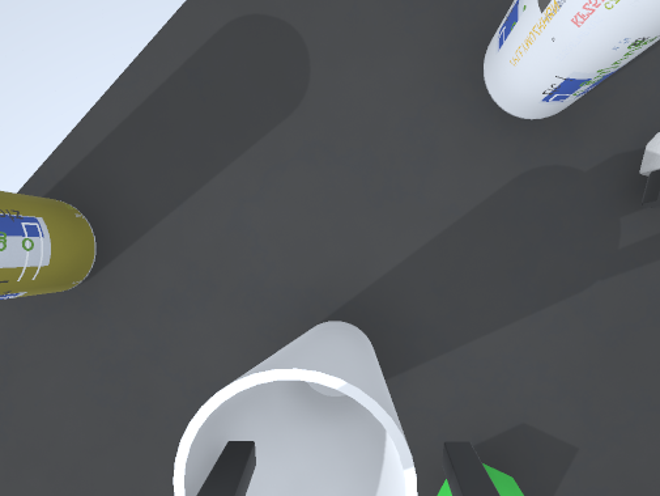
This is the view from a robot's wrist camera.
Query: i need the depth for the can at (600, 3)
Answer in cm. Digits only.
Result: 10.6
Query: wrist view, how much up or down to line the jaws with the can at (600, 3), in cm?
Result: 13.8 up
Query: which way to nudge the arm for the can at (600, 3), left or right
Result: right
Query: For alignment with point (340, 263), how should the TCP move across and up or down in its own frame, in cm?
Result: 0.6 to the left and 4.3 up
